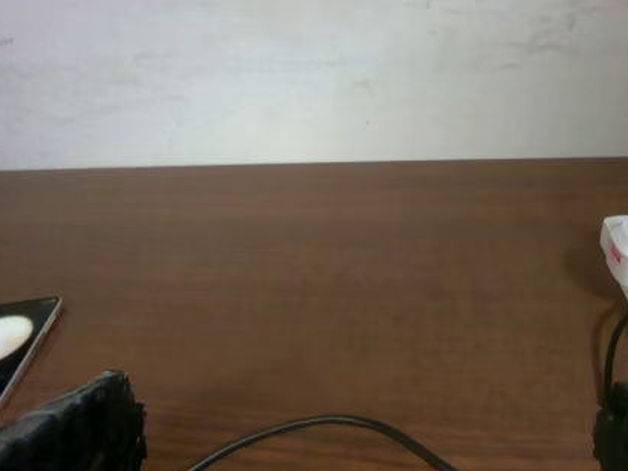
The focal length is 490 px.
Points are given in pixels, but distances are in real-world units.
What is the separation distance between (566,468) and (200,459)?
201 mm

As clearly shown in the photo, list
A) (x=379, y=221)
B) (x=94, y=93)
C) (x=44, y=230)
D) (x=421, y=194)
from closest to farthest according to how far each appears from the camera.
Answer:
(x=379, y=221)
(x=421, y=194)
(x=44, y=230)
(x=94, y=93)

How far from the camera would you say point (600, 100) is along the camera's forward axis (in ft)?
1.724

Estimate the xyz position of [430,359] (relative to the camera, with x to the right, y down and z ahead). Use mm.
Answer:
(79, 84, 327)

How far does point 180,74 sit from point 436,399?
50.3 centimetres

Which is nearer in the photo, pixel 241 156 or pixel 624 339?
pixel 624 339

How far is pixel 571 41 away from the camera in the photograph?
502 mm

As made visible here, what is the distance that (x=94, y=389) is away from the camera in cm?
8.8

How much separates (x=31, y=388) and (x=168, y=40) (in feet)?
1.368

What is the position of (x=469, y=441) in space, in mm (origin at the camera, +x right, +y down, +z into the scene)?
(88, 116, 270)

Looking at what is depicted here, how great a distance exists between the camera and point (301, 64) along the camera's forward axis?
583 millimetres

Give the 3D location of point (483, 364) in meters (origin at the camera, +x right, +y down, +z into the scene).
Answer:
(0.112, 0.085, 0.315)

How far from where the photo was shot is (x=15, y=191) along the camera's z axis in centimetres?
68.4

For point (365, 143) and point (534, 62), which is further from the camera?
point (365, 143)

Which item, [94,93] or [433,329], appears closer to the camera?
[433,329]

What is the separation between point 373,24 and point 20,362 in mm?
457

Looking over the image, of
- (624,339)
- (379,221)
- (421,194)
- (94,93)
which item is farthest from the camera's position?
(94,93)

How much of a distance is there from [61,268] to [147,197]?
0.484ft

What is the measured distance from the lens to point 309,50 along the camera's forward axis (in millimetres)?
573

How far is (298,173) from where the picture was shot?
0.624 metres

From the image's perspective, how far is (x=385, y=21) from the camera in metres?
0.537

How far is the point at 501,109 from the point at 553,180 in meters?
0.105

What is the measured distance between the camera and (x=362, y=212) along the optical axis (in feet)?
1.685
